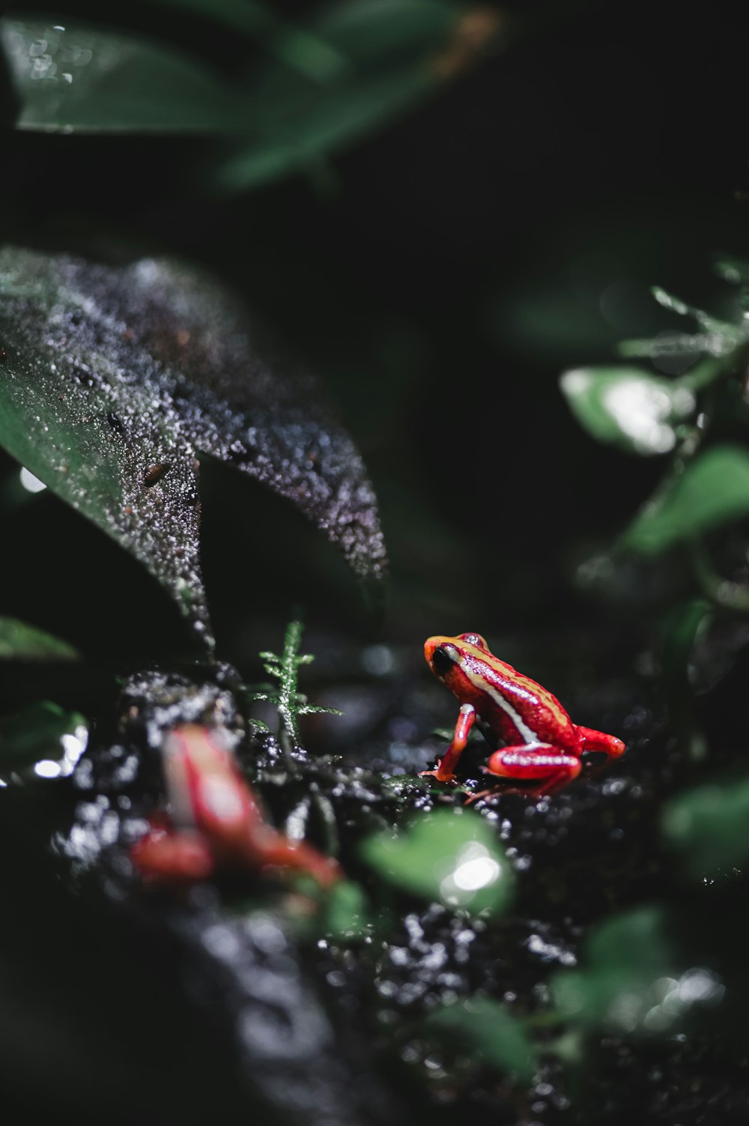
The camera sees pixel (202, 846) at a depth of 10 centimeters.
The red frog @ (216, 817) and the green leaf @ (446, 861) are 2 centimeters apart.
The scene depth at the green leaf @ (446, 861) is 9 centimeters.
From where the picture was taken, the red frog @ (216, 817) is about 9 centimeters away.
